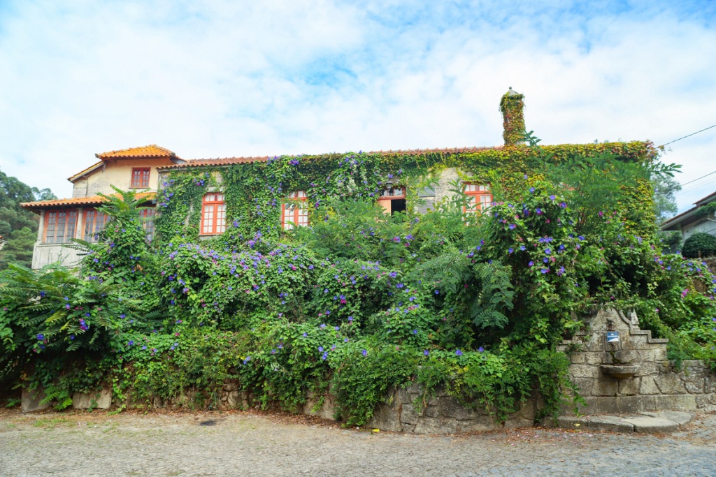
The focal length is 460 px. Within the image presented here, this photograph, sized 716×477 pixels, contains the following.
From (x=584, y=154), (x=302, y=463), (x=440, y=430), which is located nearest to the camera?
(x=302, y=463)

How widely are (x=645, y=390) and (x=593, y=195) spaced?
10.0 ft

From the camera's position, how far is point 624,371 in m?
6.36

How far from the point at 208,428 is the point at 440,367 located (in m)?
3.72

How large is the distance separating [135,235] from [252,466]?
7961 millimetres

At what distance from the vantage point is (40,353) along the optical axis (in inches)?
342

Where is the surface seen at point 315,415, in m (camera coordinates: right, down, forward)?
(-0.67, 2.82, 7.34)

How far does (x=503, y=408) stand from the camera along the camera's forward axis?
6145 mm

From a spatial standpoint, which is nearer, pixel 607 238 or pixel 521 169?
pixel 607 238

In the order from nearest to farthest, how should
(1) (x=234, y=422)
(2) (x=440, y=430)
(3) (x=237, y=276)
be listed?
1. (2) (x=440, y=430)
2. (1) (x=234, y=422)
3. (3) (x=237, y=276)

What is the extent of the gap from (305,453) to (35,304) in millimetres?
5868

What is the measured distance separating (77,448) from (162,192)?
12.6 m

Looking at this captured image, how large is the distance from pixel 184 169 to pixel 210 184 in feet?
4.00

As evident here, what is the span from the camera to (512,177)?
16.1m

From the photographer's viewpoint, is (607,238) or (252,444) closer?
(252,444)

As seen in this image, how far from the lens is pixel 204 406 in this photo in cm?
826

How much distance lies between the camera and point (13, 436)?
6812 mm

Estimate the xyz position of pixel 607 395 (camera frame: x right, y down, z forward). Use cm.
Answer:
(356, 224, 656)

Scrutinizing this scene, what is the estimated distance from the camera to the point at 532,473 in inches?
178

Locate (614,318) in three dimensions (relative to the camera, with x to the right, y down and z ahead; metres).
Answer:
(3.78, 1.18, 6.79)

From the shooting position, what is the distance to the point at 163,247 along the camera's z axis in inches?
501

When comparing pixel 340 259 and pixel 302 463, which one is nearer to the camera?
pixel 302 463

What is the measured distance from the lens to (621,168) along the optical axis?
802 centimetres
